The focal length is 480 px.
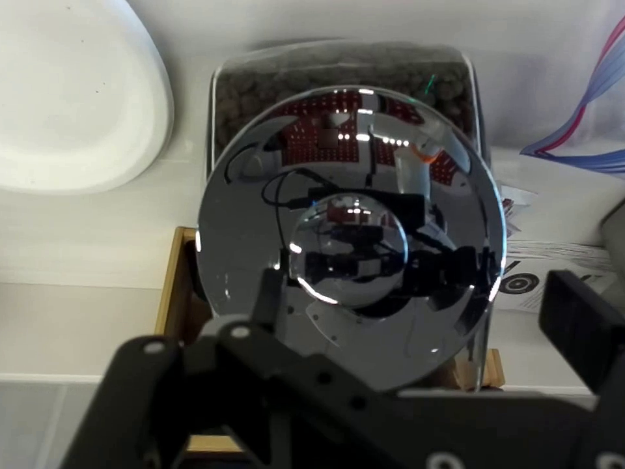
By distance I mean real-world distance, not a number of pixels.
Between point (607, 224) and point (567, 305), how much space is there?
346 mm

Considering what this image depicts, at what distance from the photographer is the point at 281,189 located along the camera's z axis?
19.9cm

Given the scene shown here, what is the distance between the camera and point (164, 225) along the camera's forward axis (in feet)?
1.459

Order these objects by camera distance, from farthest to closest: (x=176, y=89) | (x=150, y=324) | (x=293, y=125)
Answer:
1. (x=150, y=324)
2. (x=176, y=89)
3. (x=293, y=125)

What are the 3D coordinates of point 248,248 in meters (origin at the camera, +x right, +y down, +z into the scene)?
(-0.027, 0.006, 0.201)

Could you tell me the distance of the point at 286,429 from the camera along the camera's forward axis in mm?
97

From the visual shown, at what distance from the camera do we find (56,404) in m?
0.480

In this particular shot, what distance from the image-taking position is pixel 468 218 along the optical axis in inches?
7.87

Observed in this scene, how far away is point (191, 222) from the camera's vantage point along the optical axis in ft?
1.444

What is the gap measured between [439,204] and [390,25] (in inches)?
5.44

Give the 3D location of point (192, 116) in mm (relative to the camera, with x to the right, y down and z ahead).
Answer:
(-85, -84, 339)

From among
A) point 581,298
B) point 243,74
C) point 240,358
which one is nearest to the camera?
point 240,358

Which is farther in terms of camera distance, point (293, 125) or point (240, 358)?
point (293, 125)

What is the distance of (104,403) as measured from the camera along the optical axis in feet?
0.297

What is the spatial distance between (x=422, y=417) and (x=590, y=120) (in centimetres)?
31.7

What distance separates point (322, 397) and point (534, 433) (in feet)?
0.126

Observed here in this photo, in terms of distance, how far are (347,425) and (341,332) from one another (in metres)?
0.123

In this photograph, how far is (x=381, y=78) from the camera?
0.237 metres

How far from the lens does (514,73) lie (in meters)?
0.307

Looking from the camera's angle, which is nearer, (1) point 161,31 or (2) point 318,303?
(2) point 318,303

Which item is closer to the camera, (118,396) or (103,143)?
(118,396)

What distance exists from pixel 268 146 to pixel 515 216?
1.000 feet

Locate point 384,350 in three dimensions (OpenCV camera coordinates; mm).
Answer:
(30, 49, 201)
